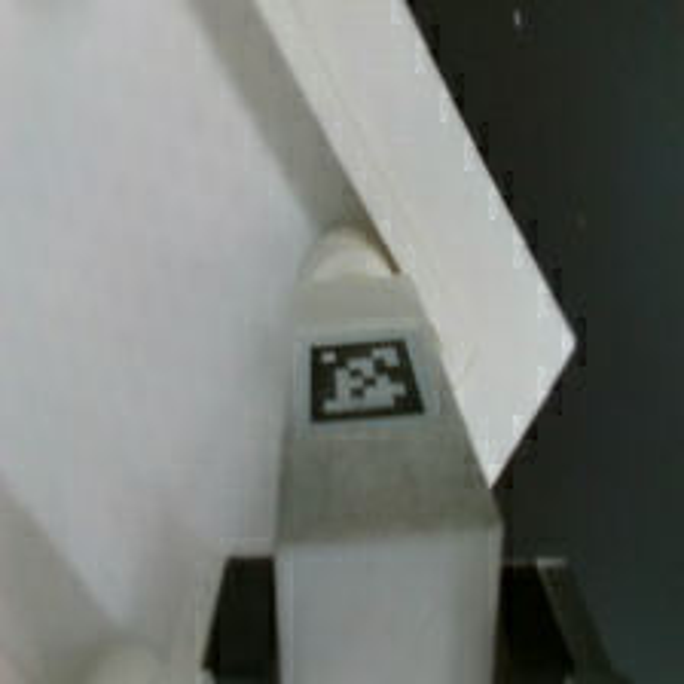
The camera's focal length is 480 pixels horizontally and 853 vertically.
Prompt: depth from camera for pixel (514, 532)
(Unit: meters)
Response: The depth is 0.175 m.

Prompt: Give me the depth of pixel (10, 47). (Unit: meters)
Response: About 0.142 m.

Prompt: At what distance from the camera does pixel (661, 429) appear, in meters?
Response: Estimated at 0.172 m.

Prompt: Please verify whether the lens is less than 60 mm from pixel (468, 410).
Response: no

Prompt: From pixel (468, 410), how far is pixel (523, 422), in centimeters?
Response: About 1.6 cm, straight-line.

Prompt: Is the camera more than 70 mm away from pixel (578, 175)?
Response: yes

